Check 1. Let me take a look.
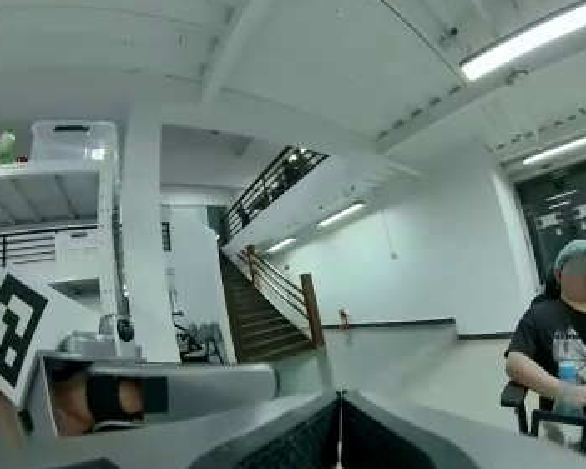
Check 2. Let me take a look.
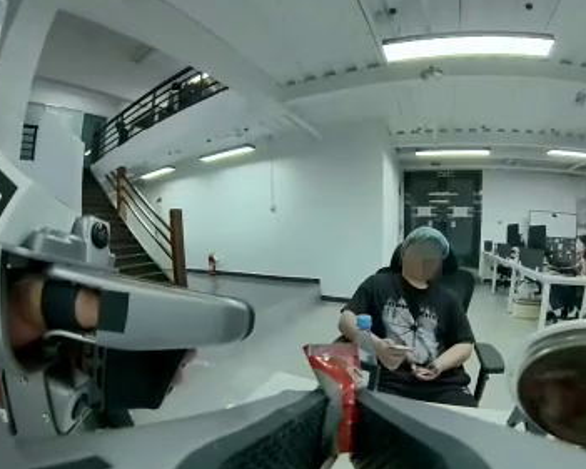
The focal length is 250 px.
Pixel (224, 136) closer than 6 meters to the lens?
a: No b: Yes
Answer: b
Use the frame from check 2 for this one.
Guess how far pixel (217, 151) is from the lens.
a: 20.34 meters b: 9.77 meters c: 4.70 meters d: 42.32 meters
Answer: c
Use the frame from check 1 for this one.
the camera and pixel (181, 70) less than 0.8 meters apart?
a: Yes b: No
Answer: b
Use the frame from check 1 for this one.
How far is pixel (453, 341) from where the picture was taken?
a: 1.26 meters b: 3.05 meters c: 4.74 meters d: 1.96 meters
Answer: b
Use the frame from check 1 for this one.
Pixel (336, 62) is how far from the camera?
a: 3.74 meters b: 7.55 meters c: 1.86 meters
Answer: c
